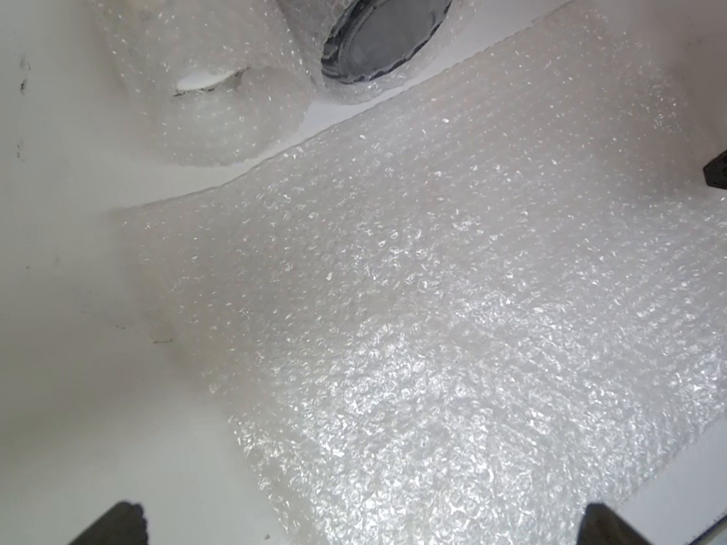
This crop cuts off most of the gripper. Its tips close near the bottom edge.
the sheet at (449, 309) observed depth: 288 mm
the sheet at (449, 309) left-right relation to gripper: right
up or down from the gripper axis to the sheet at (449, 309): down
